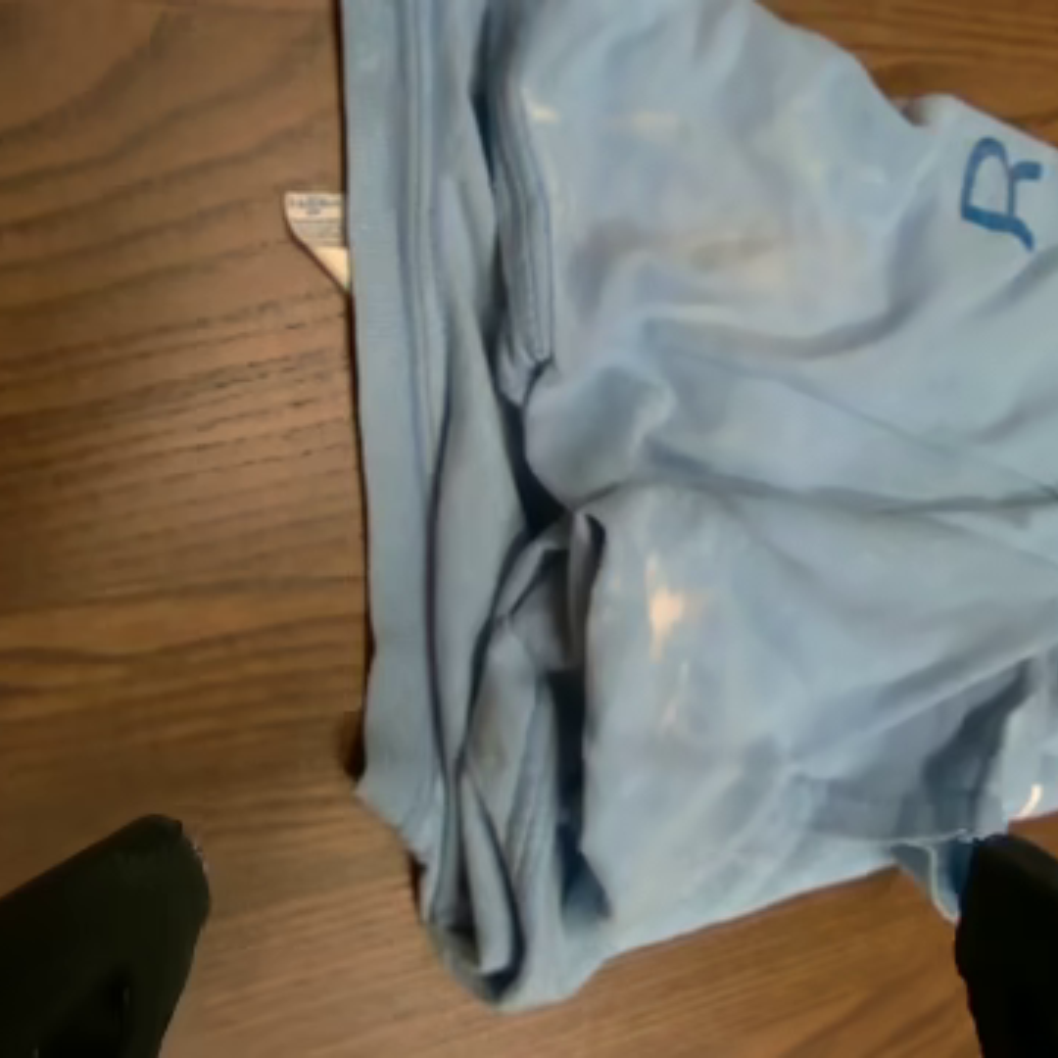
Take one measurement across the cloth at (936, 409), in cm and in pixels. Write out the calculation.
Actual span ≈ 23.1 cm
Opposite edges: (929, 99), (949, 910)
Apparent span = √((949 - 929)² + (910 - 99)²) = 811 px
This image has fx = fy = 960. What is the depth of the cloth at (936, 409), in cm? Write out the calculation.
Distance from the camera = focal length × actual span / apparent span = 960 × 23.1 / 811 = 27.3 cm
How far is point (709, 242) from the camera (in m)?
0.234
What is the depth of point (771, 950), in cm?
28.9
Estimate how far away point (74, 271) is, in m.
0.196
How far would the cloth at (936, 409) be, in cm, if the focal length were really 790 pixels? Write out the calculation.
Distance from the camera = focal length × actual span / apparent span = 790 × 23.1 / 811 = 22.5 cm
